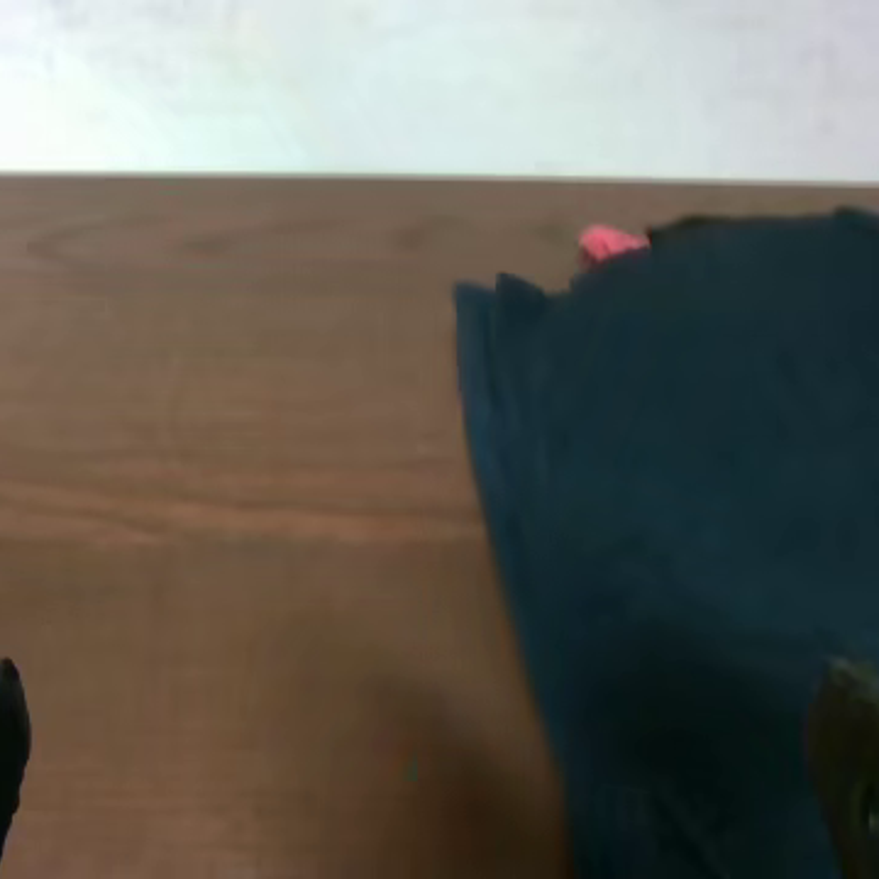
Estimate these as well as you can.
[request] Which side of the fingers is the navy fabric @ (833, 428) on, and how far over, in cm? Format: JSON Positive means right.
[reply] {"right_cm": 18.8}
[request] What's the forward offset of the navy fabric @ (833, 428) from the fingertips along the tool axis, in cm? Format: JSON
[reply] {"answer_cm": 25.2}
